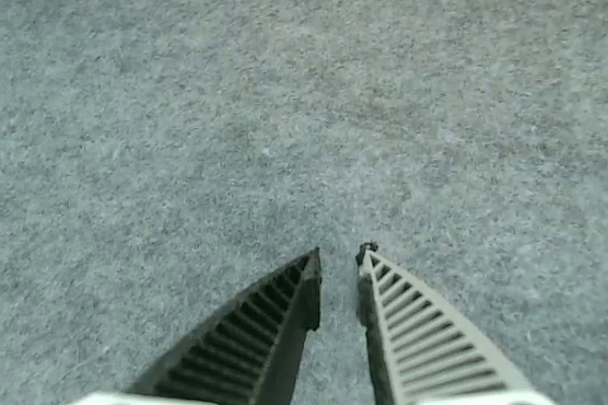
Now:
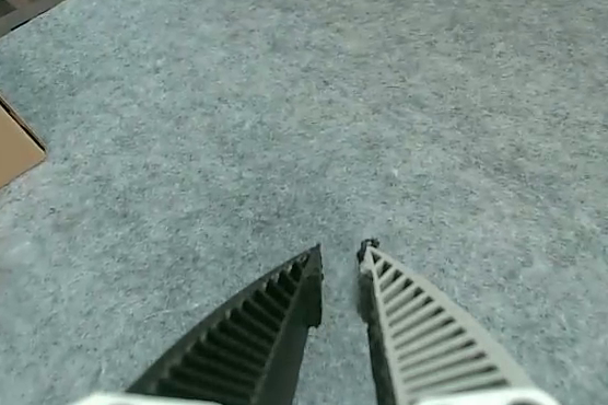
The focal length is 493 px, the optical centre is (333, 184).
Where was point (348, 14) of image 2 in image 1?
[188, 12]
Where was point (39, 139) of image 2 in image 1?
out of view
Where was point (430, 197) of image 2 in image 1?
[305, 165]
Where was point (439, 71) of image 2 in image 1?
[287, 41]
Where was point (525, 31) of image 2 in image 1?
out of view
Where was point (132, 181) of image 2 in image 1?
[15, 249]
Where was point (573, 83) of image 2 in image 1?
[412, 12]
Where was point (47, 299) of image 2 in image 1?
out of view
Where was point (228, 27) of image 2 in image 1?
[72, 63]
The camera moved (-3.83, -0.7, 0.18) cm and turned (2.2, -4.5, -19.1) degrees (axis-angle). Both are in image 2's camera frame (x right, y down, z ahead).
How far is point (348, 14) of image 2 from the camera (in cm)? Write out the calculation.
In image 1: (188, 12)
Lens distortion: small
Corrected for the turn = (188, 12) rotated by (-2.2, 4.5, 19.1) degrees = (289, 5)
Parallax in x = 289 − 348 = -59 px
Pixels from centre = 289 − 333 = -44 px
Depth = (focal length × move right − pixels from centre × move ahead) ÷ parallax = (493 × (-3.83) − (-44) × 0.18) ÷ (-59) = (-1888.19 − (-7.92)) ÷ (-59) = -1880.27 ÷ (-59) = 31.9 cm
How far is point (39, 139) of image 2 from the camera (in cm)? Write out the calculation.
In image 1: out of view, so can't triangulate
Depth by eye ≈ 27.1 cm
